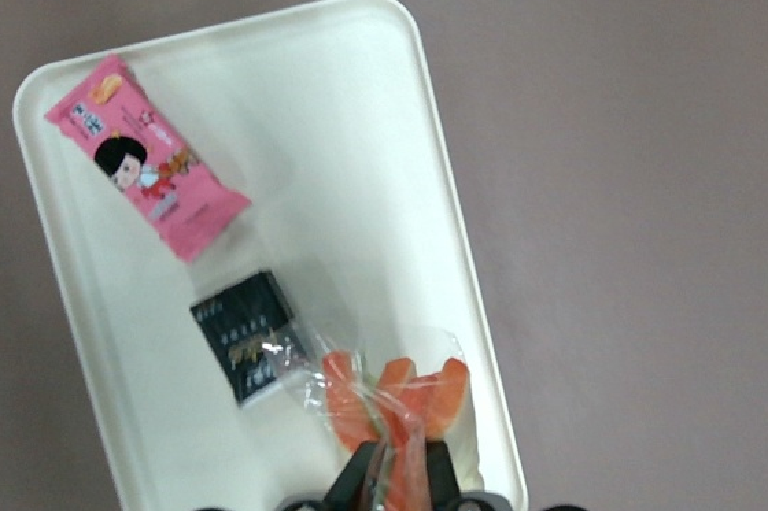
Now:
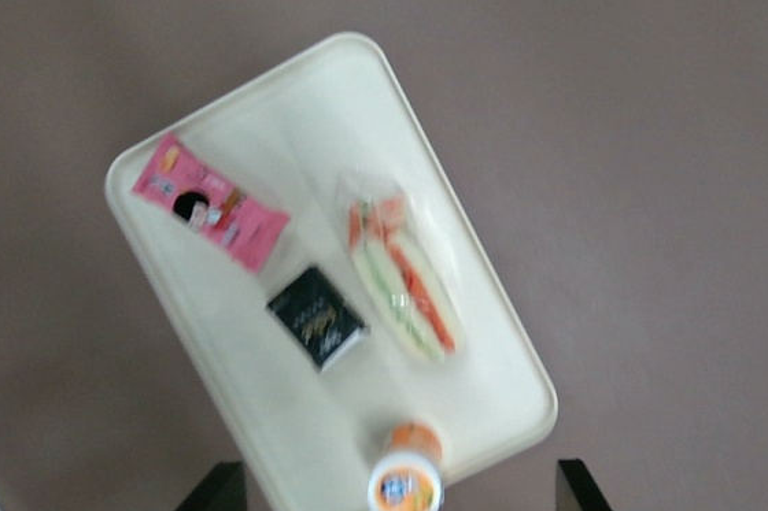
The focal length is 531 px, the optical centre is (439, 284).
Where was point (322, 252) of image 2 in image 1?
[282, 256]
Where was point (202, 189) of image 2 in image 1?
[141, 138]
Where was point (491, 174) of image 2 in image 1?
[514, 211]
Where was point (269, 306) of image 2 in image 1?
[194, 309]
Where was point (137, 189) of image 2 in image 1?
[53, 116]
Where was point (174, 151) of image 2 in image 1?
[115, 80]
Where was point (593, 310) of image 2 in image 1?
[595, 404]
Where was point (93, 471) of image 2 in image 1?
out of view
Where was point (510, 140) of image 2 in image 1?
[546, 176]
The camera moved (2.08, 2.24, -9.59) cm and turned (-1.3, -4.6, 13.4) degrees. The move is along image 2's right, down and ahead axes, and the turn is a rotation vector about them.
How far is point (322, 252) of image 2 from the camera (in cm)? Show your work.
Same point in image 1: (282, 256)
Lens distortion: small
Without the rotation = (282, 256) rotated by (1.3, 4.6, -13.4) degrees = (323, 276)
Disparity in y = 276 - 252 = 24 px
Pixels from centre = 276 - 284 = -8 px
Depth = (focal length · move down - pixels from centre · move ahead) / disparity = (531 · 2.24 - (-8) · (-9.59)) / 24 = (1189.44 - 76.72) / 24 = 1112.72 / 24 = 46.4 cm
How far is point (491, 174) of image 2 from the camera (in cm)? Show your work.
Same point in image 1: (514, 211)
Lens distortion: small
Without the rotation = (514, 211) rotated by (1.3, 4.6, -13.4) degrees = (537, 177)
Disparity in x = 537 - 491 = 46 px
Pixels from centre = 537 - 439 = 98 px
Depth = (focal length · move right - pixels from centre · move ahead) / disparity = (531 · 2.08 - 98 · (-9.59)) / 46 = (1104.48 - (-939.82)) / 46 = 2044.3 / 46 = 44.4 cm
